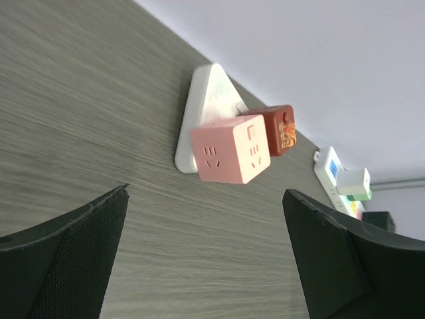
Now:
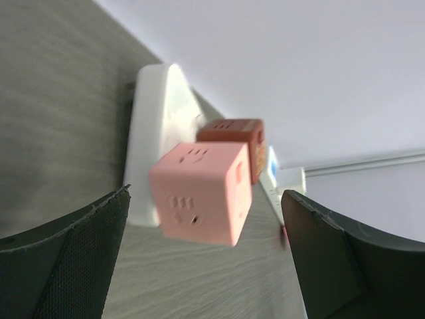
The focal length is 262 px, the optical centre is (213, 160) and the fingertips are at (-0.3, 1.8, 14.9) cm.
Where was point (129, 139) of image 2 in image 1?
[184, 115]
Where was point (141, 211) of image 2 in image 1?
[186, 161]
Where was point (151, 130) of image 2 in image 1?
[196, 107]
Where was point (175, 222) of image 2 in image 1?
[207, 167]
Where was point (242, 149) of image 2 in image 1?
[257, 117]
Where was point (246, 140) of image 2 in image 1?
[266, 115]
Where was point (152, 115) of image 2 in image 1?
[198, 98]
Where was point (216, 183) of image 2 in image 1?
[228, 134]
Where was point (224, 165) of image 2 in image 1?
[236, 123]
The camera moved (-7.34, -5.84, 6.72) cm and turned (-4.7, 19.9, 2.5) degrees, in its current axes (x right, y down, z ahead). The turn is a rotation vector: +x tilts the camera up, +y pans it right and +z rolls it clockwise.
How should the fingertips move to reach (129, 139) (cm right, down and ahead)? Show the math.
In image 1: (184, 115)
Lens distortion: small
With the camera's turn undone = (184, 115) rotated by (4.7, -19.9, -2.5) degrees = (80, 90)
Parallax in x = 80 - 129 = -49 px
Pixels from centre = 80 - 213 = -133 px
Depth = (focal length * move right - pixels from centre * move ahead) / parallax = (262 * (-7.34) - (-133) * 6.72) / (-49) = (-1923.08 - (-893.76)) / (-49) = -1029.32 / (-49) = 21.0 cm
Right of the camera = (x - centre x) * depth / focal length = (129 - 213) * 21.0 / 262 = -6.7 cm
Down from the camera = (y - centre y) * depth / focal length = (139 - 160) * 21.0 / 262 = -1.7 cm
Offset = (right, down, depth) - fingertips = (-6.7, -1.7, 21.0) - (-0.3, 1.8, 14.9) = (-6.4, -3.5, 6.1) cm
Would the fingertips close on that exact spot? no
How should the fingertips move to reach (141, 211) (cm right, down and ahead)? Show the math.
In image 1: (186, 161)
Lens distortion: small
With the camera's turn undone = (186, 161) rotated by (4.7, -19.9, -2.5) degrees = (86, 142)
Parallax in y = 142 - 211 = -69 px
Pixels from centre = 142 - 160 = -18 px
Depth = (focal length * move down - pixels from centre * move ahead) / parallax = (262 * (-5.84) - (-18) * 6.72) / (-69) = (-1530.08 - (-120.96)) / (-69) = -1409.12 / (-69) = 20.4 cm
Right of the camera = (x - centre x) * depth / focal length = (141 - 213) * 20.4 / 262 = -5.6 cm
Down from the camera = (y - centre y) * depth / focal length = (211 - 160) * 20.4 / 262 = 4.0 cm
Offset = (right, down, depth) - fingertips = (-5.6, 4.0, 20.4) - (-0.3, 1.8, 14.9) = (-5.3, 2.2, 5.5) cm
Would the fingertips close on that exact spot? no
